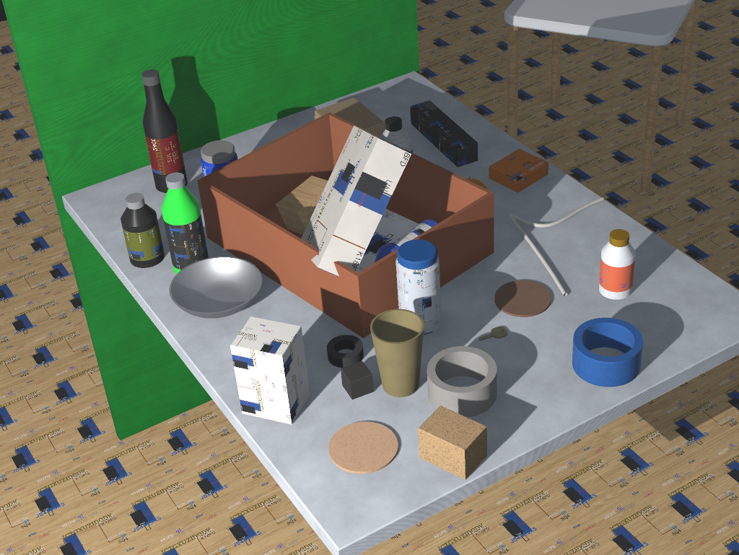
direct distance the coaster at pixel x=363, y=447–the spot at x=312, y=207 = 0.52 meters.
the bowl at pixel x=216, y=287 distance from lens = 2.00 meters.
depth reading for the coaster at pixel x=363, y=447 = 1.69 meters.
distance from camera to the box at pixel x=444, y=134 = 2.27 meters.
